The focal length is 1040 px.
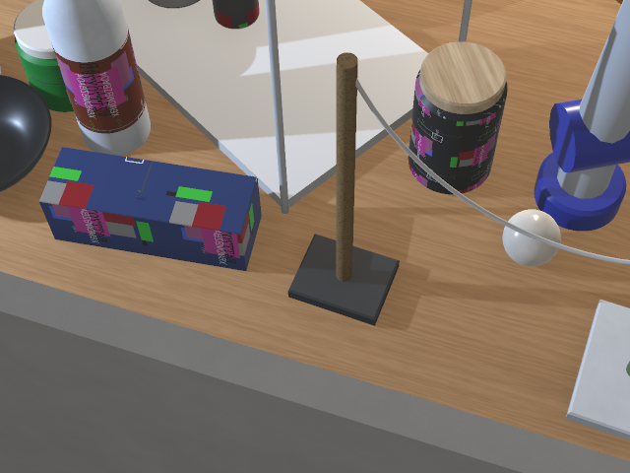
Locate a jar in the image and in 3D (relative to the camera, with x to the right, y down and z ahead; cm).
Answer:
[457, 115], at (13.5, -11.5, 98.8)

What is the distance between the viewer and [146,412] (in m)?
0.56

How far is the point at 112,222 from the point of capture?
1021 millimetres

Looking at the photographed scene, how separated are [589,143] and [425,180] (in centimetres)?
18.6

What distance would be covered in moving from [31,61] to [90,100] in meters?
0.10

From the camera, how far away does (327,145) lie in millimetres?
1115

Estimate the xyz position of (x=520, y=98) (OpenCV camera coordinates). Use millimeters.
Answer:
(230, -155, 1166)

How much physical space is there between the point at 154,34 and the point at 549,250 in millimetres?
521

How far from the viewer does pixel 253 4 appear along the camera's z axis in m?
1.19

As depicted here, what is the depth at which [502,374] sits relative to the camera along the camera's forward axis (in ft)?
3.23

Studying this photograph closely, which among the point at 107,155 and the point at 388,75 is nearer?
the point at 107,155

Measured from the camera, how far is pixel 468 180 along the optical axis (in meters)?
1.07

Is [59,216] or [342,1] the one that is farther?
[342,1]

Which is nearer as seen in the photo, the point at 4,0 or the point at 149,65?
the point at 149,65

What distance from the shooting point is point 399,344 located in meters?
1.00

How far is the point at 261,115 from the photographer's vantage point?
1.14 metres

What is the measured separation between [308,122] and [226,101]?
0.10m

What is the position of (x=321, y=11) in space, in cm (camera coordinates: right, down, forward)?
(0.8, -26.4, 122.2)
